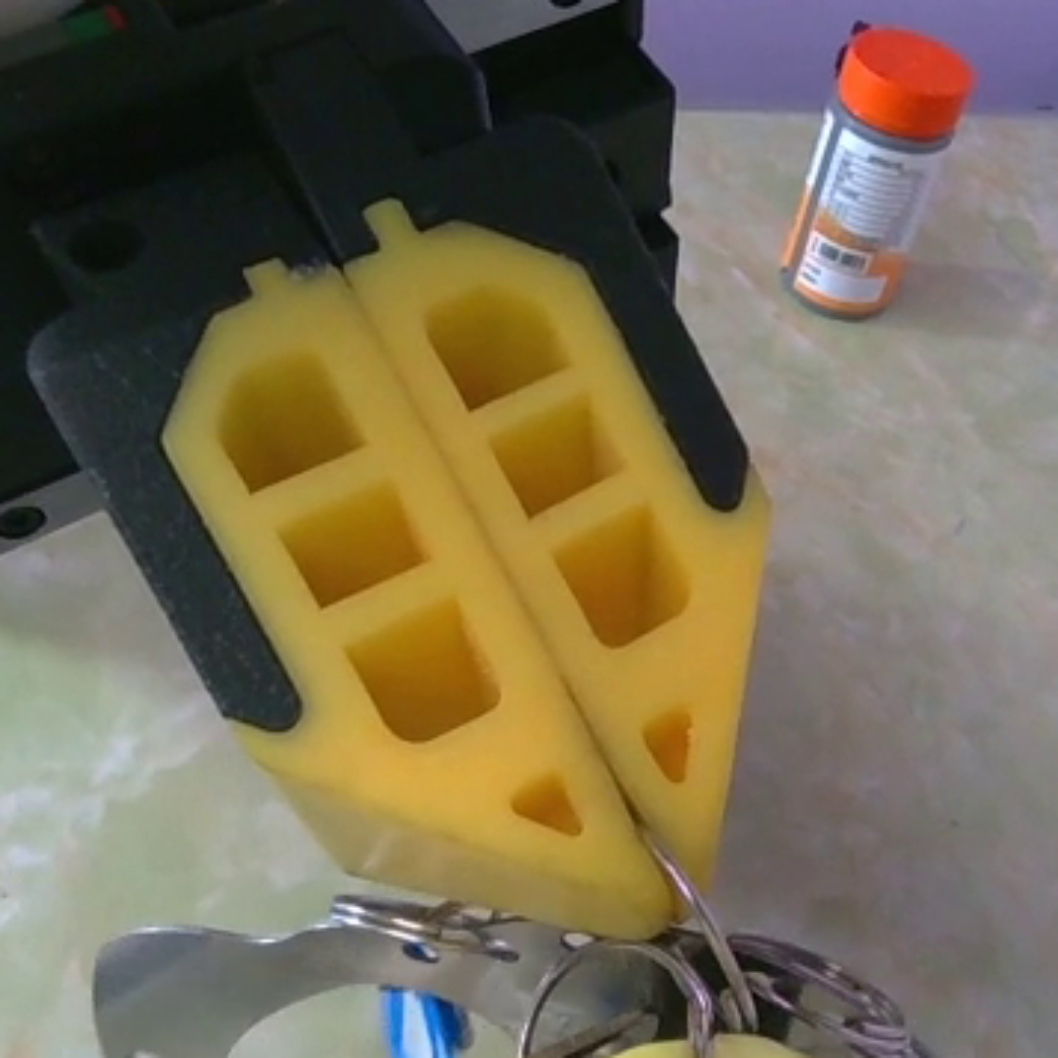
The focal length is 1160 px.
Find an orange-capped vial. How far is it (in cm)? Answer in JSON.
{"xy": [902, 90], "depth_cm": 44.2}
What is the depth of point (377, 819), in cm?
9.4
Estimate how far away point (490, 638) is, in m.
0.097
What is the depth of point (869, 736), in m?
0.386
